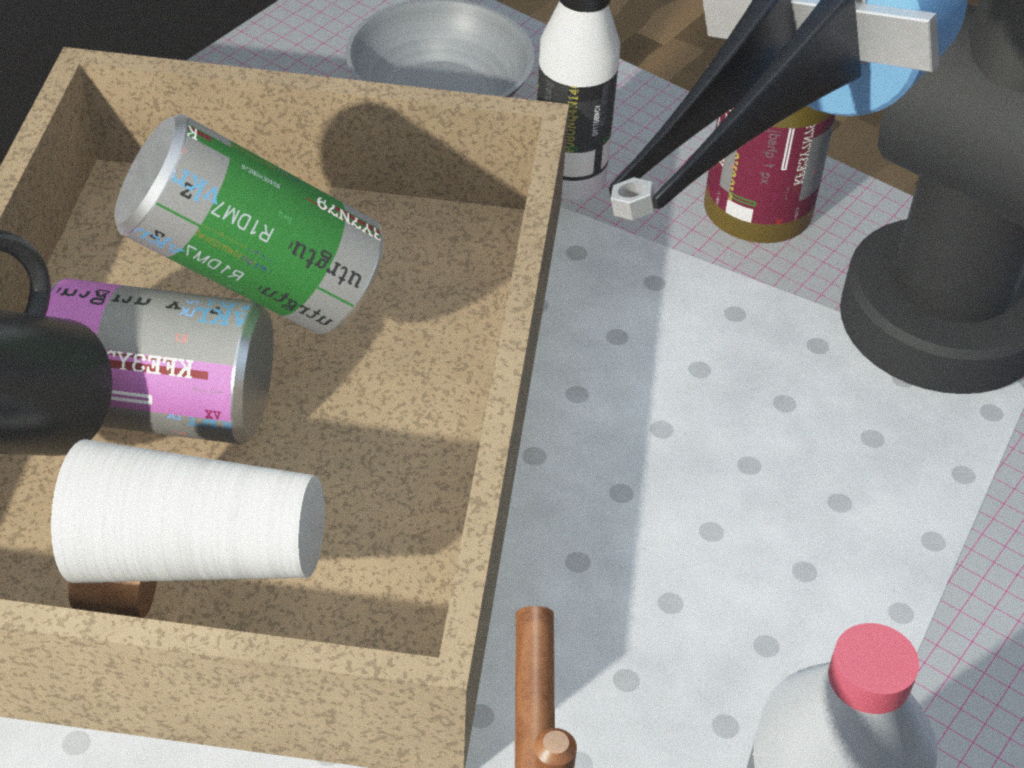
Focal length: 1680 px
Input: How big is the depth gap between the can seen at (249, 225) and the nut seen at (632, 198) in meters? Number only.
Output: 0.281
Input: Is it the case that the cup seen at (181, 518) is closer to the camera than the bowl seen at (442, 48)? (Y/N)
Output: Y
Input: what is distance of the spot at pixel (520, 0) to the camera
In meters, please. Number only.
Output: 2.496
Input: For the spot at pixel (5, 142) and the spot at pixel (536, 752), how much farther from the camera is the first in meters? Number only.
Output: 0.732
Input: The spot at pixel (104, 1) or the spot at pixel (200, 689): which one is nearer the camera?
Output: spot at pixel (200, 689)
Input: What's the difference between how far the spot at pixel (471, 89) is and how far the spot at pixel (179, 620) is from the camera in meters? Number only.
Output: 0.290
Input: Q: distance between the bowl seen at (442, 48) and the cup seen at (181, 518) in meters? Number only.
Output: 0.485
